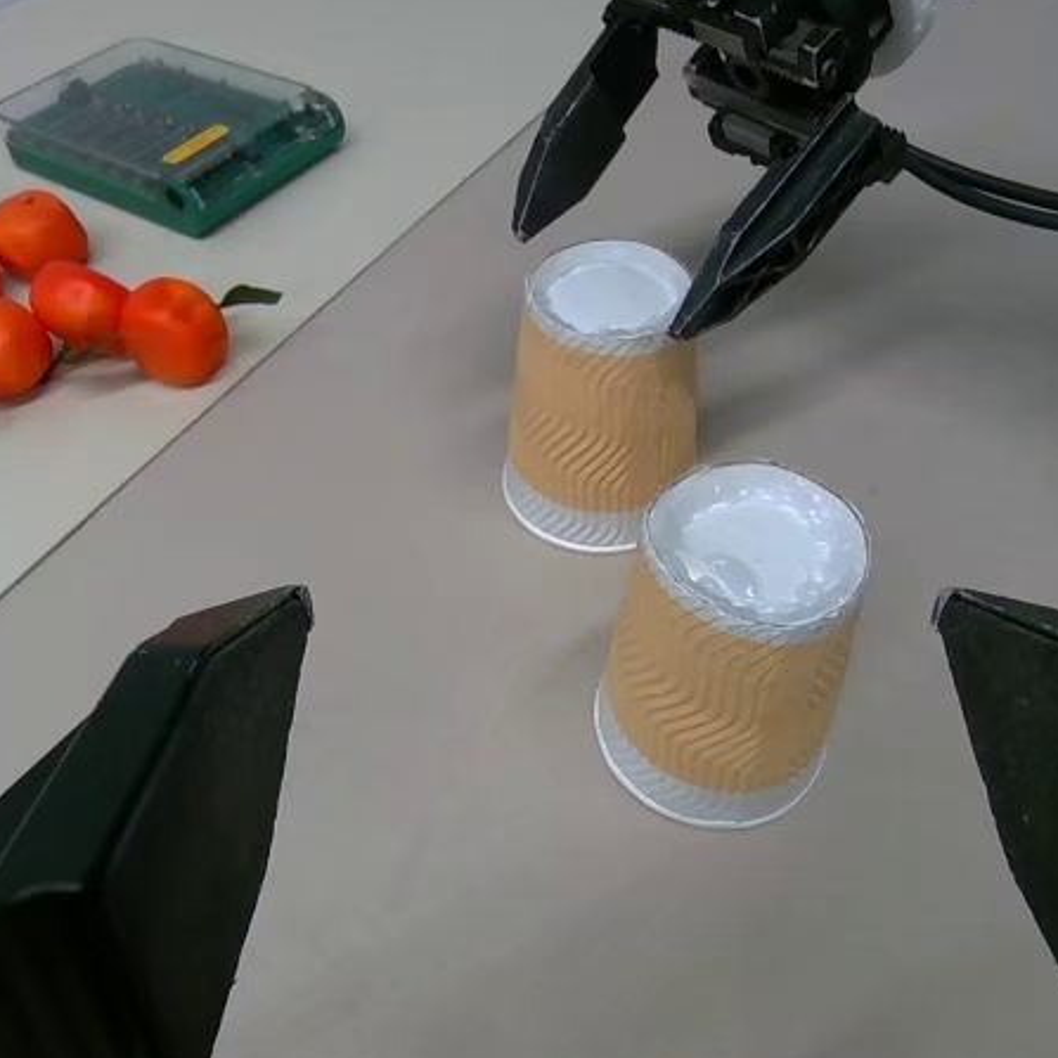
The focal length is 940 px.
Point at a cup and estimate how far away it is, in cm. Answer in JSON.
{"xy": [718, 694], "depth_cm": 22.2}
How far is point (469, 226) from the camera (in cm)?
45.5
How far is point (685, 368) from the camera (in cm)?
30.4
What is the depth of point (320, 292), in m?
0.420
